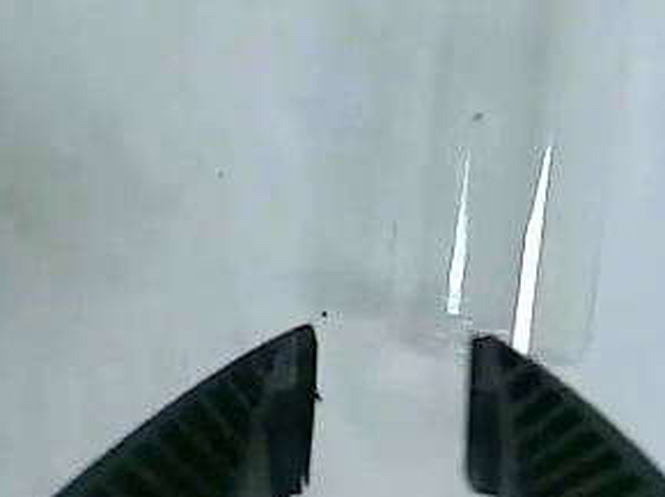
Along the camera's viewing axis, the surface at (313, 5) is twenty-three centimetres out.
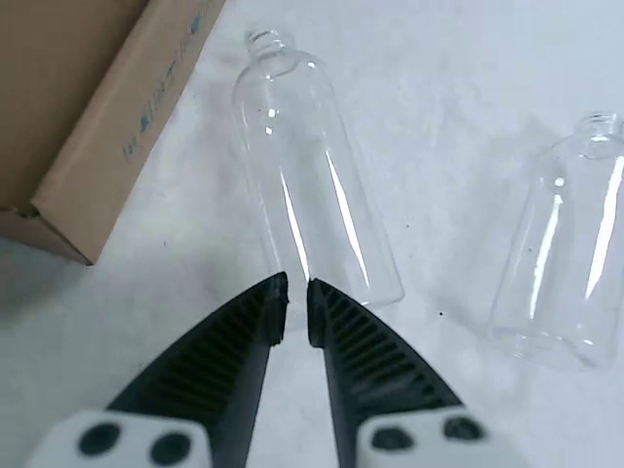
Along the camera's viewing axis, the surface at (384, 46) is twenty-two centimetres out.
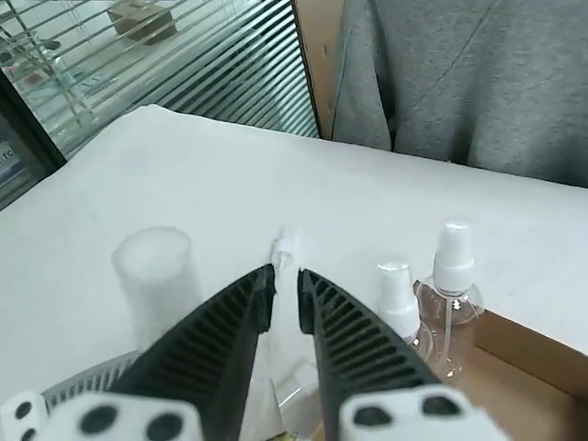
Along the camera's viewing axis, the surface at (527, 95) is thirty-seven centimetres out.
